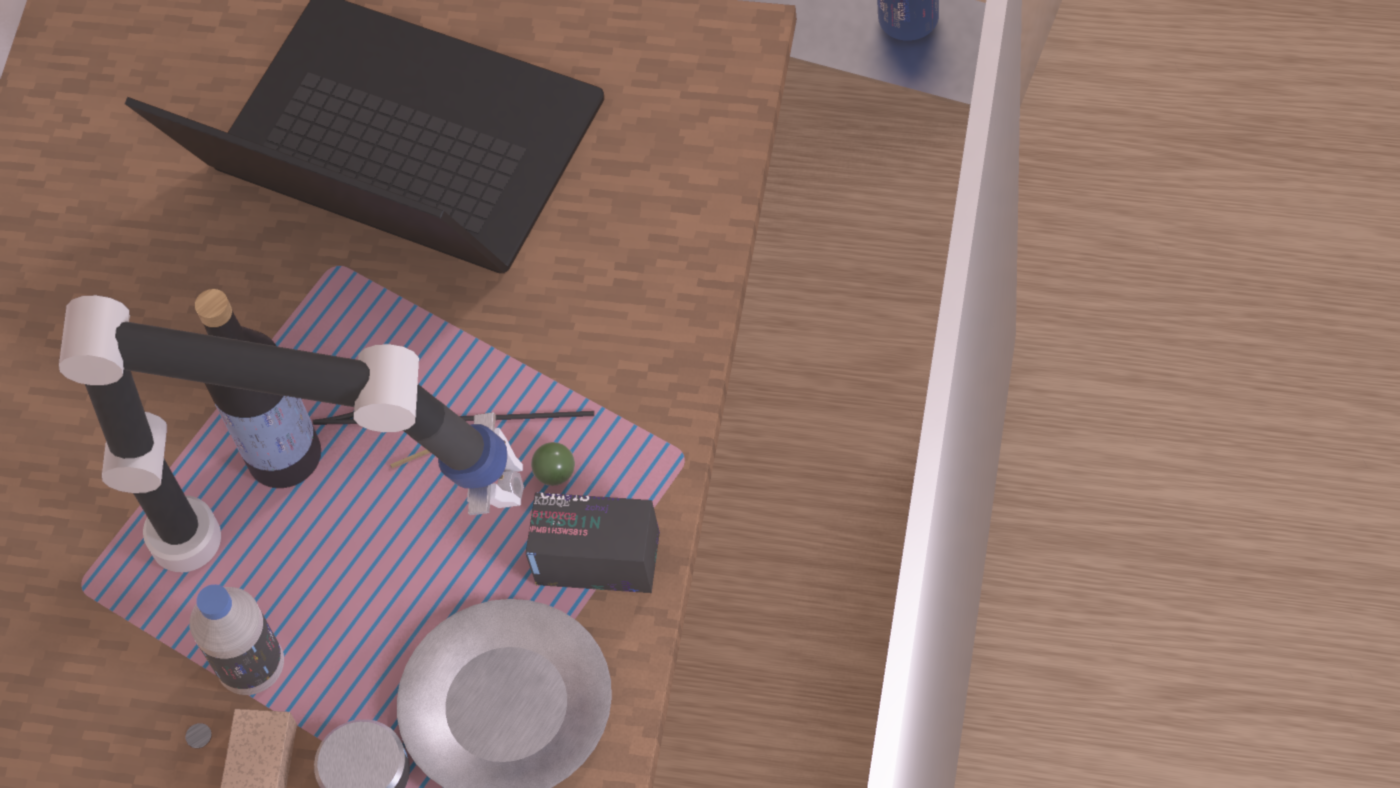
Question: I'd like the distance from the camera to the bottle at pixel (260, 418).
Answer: Depth: 268 centimeters.

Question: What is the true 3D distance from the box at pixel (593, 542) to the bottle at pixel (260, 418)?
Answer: I get 34 centimeters.

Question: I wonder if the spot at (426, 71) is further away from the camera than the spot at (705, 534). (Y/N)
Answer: N.

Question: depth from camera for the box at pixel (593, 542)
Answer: 266 centimeters from the camera.

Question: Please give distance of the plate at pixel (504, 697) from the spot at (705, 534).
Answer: Around 86 centimeters.

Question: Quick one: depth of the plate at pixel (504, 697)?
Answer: About 267 centimeters from the camera.

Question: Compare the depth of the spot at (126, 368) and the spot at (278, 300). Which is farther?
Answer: The spot at (278, 300) is further.

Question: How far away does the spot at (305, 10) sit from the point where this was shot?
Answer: Somewhere near 307 centimeters.

